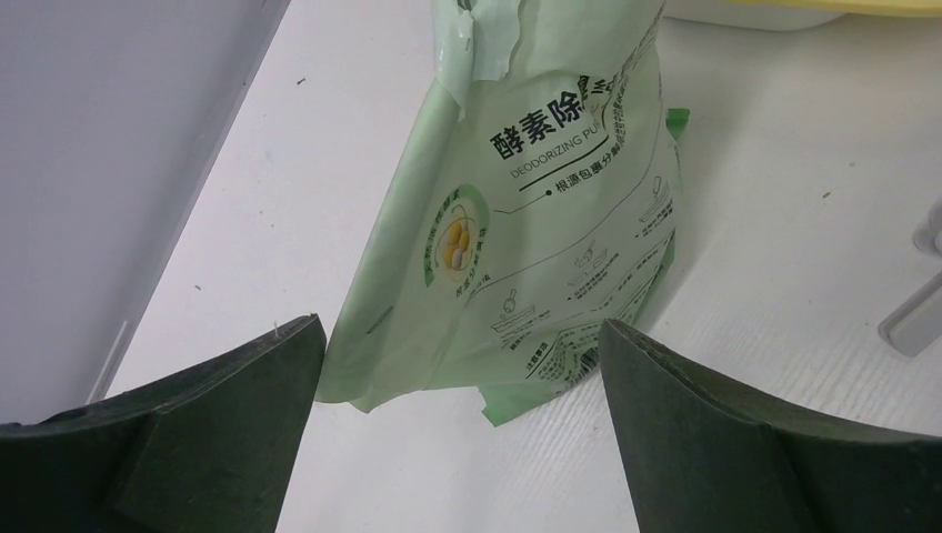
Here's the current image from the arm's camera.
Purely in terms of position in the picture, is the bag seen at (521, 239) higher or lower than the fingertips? Higher.
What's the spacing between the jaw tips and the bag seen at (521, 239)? 9.5 centimeters.
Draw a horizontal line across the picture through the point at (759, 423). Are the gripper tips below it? No.
